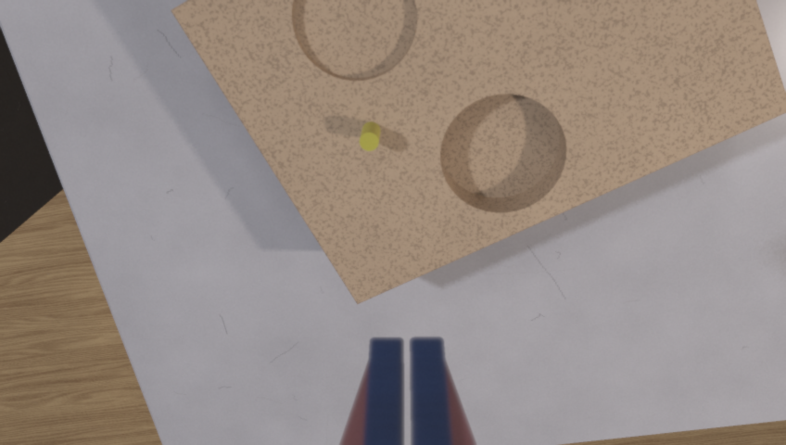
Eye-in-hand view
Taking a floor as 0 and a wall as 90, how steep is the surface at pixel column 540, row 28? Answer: roughly 0 degrees
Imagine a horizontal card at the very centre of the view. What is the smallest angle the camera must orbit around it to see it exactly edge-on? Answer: roughly 65 degrees
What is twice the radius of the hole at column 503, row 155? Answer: roughly 4 centimeters
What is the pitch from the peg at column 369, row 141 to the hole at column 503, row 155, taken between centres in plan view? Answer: roughly 5 centimeters
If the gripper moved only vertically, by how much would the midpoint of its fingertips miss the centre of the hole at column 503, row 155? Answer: roughly 4 centimeters
